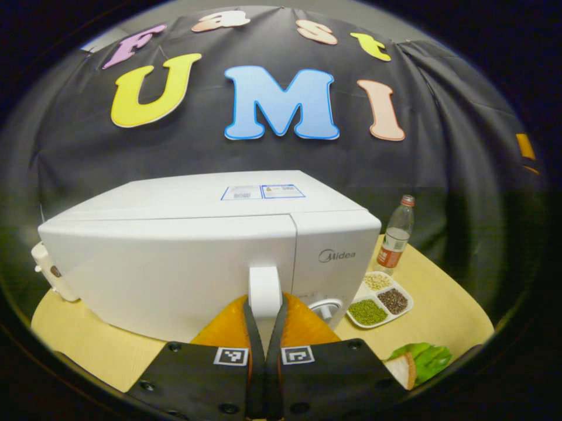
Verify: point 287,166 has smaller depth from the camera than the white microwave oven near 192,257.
no

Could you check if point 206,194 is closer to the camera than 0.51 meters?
yes

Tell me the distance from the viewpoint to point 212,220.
I'd estimate 0.136 meters.

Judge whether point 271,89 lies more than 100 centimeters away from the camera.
no

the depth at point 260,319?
0.106 meters or so.

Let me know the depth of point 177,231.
0.118 meters, roughly.

